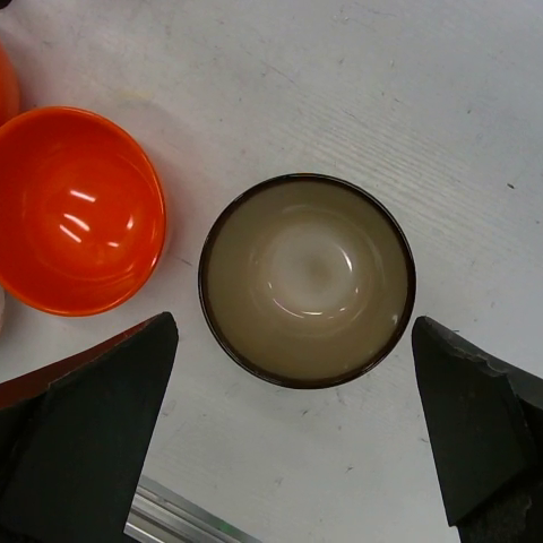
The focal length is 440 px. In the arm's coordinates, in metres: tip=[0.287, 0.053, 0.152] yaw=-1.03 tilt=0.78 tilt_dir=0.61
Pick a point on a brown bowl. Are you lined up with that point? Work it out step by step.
Brown bowl: at (307, 277)
Going straight down, the gripper lands at: (316, 281)
Offset right in the picture ≈ -0.006 m
Offset up in the picture ≈ 0.002 m
Picture right, in the arm's axes = (cos(yaw), sin(yaw)) = (cos(-1.03), sin(-1.03)) = (0.515, -0.857)
Picture up, in the arm's axes = (-sin(yaw), cos(yaw)) = (0.857, 0.515)
Move = offset right × picture right + offset up × picture up = -0.006 × (0.515, -0.857) + 0.002 × (0.857, 0.515) = (-0.001, 0.006) m
New position = tip + move = (0.287, 0.053) + (-0.001, 0.006) = (0.286, 0.059) m
Length of the move = √((-0.001)² + 0.006²) = 0.006 m
Lined up (within 0.02 m)? 0.006 < 0.02, so yes
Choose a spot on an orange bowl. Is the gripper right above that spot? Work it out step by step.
Orange bowl: at (66, 204)
Going straight down, the gripper lands at: (316, 281)
Offset right in the picture ≈ -0.152 m
Offset up in the picture ≈ 0.047 m
Picture right, in the arm's axes = (cos(yaw), sin(yaw)) = (cos(-1.03), sin(-1.03)) = (0.515, -0.857)
Picture up, in the arm's axes = (-sin(yaw), cos(yaw)) = (0.857, 0.515)
Move = offset right × picture right + offset up × picture up = -0.152 × (0.515, -0.857) + 0.047 × (0.857, 0.515) = (-0.038, 0.154) m
New position = tip + move = (0.287, 0.053) + (-0.038, 0.154) = (0.249, 0.207) m
Length of the move = √((-0.038)² + 0.154²) = 0.159 m
Lined up (within 0.02 m)? 0.159 ≥ 0.02, so no
